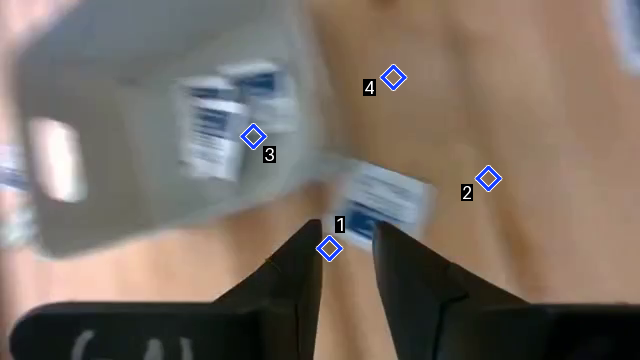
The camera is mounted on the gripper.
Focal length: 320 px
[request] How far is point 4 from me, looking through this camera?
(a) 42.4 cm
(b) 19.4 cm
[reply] b
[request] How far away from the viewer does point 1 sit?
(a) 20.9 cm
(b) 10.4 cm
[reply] a
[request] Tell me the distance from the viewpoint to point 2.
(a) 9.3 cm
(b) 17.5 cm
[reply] b
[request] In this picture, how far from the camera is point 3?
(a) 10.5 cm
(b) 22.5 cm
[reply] b
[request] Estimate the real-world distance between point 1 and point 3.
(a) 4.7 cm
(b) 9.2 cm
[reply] b
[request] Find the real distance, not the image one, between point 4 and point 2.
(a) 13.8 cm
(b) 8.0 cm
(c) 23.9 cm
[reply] b
